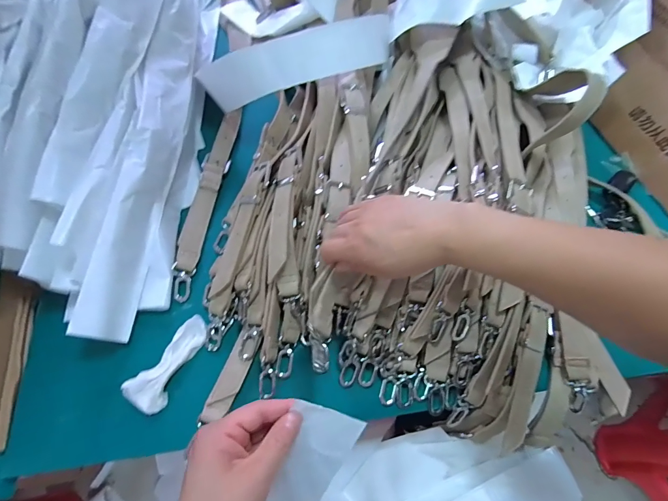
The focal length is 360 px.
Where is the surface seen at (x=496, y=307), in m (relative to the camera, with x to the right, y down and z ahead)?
(0.170, 0.060, 0.378)

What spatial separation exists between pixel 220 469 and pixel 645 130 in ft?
2.414

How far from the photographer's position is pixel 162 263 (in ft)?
1.376

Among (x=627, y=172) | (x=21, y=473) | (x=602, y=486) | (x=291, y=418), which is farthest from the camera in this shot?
(x=602, y=486)

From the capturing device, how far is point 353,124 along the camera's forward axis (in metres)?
0.455

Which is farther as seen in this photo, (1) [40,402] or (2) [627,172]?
(2) [627,172]

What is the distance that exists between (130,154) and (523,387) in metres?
0.500

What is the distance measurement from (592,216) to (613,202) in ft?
0.136

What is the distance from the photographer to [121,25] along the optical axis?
439 mm

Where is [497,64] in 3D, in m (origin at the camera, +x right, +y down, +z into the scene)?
(0.262, -0.297, 0.579)

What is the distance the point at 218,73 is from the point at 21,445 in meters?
0.473

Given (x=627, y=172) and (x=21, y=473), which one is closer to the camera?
(x=21, y=473)

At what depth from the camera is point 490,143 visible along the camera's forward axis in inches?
18.60

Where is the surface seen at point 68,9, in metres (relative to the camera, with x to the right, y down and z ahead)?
(-0.289, -0.263, 0.405)

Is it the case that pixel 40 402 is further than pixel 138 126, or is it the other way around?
pixel 138 126

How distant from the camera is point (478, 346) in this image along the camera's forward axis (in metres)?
0.375

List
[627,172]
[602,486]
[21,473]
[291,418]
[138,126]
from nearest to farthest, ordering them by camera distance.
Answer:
1. [291,418]
2. [21,473]
3. [138,126]
4. [627,172]
5. [602,486]

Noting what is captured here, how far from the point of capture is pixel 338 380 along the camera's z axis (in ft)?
1.280

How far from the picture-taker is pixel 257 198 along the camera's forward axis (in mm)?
414

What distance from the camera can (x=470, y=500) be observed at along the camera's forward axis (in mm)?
377

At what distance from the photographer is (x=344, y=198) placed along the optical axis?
0.426 m

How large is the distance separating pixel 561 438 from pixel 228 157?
119.9 cm

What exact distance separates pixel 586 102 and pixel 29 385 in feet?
2.225
